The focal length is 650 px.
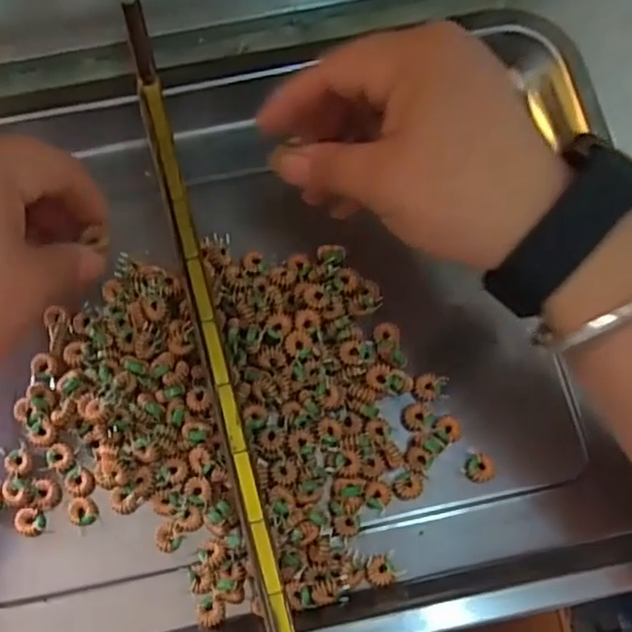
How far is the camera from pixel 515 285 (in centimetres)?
25.8

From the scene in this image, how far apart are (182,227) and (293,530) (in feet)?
0.478

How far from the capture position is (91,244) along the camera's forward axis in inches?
10.90

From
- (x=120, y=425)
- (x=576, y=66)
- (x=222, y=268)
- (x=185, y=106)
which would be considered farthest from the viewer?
(x=185, y=106)

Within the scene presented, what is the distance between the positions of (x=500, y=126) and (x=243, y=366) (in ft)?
0.461

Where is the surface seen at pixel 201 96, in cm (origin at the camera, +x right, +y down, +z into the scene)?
(-7.5, -13.0, 43.0)

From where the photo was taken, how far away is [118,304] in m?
0.312

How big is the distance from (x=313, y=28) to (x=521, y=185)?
0.202 metres

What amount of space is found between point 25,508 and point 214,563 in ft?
0.293

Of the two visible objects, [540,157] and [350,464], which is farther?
[350,464]

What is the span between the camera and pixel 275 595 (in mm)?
247

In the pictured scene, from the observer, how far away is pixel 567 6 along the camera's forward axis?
1.420 ft

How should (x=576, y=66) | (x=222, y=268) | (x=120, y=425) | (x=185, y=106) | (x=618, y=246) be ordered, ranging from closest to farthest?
1. (x=618, y=246)
2. (x=120, y=425)
3. (x=222, y=268)
4. (x=576, y=66)
5. (x=185, y=106)

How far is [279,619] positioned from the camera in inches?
9.62

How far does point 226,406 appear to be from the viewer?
27.4 centimetres

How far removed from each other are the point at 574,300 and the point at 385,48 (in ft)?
0.375

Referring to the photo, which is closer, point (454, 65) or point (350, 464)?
point (454, 65)

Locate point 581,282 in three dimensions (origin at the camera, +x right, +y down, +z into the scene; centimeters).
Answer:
(8.9, -0.8, 24.6)

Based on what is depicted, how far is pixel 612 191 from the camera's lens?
0.805 feet

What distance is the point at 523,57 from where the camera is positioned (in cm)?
39.2

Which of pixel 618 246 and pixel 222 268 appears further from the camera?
pixel 222 268

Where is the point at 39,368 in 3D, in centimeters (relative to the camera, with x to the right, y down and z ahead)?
(-13.3, 2.5, 29.7)

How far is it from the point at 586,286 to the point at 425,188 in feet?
0.213
